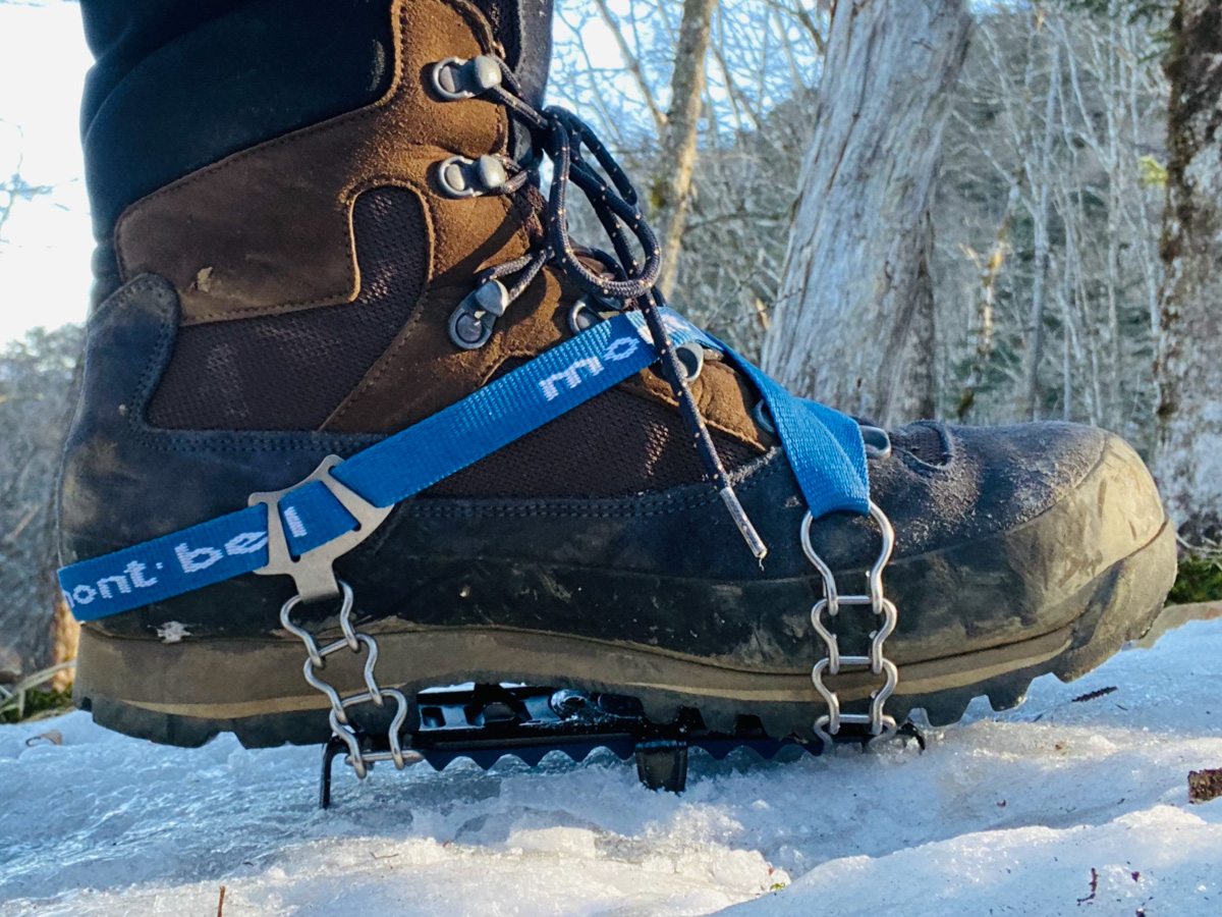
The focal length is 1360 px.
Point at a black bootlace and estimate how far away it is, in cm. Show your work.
Position in the image: (615, 268)
Opposite edges: (497, 59), (765, 554)
Span in pixels = √((765 - 497)² + (554 - 59)²) = 563 px
True span ≈ 16.1 cm
Distance from the camera = focal length × true span / span in pixels = 1360 × 16.1 / 563 = 38.9 cm
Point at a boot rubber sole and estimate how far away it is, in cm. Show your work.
Position in the image: (554, 659)
Opposite edges: (74, 693), (1144, 634)
Span in pixels = √((1144 - 74)² + (693 - 634)²) = 1072 px
True span ≈ 29.6 cm
Distance from the camera = focal length × true span / span in pixels = 1360 × 29.6 / 1072 = 37.6 cm
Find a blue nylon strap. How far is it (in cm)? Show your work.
Position in the image: (457, 450)
Opposite edges: (60, 573), (848, 420)
Span in pixels = √((848 - 60)² + (573 - 420)²) = 803 px
True span ≈ 21.8 cm
Distance from the camera = focal length × true span / span in pixels = 1360 × 21.8 / 803 = 36.9 cm
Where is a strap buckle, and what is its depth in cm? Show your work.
Position in the image: (324, 554)
Opposite edges: (291, 576), (342, 460)
Span in pixels = √((342 - 291)² + (576 - 460)²) = 127 px
True span ≈ 3.4 cm
Distance from the camera = focal length × true span / span in pixels = 1360 × 3.4 / 127 = 36.4 cm
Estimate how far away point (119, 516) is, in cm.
37.1
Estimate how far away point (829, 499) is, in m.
0.372
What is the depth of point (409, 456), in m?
0.367
